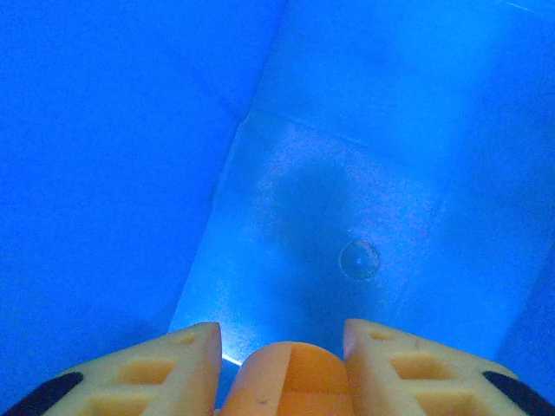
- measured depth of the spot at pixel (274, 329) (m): 0.140
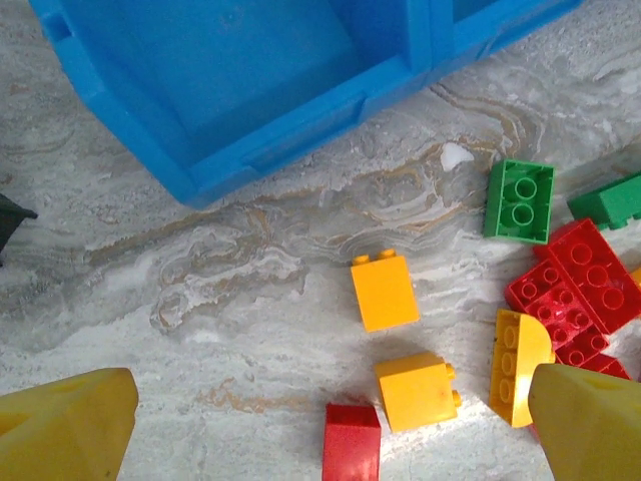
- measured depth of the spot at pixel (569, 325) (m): 0.233
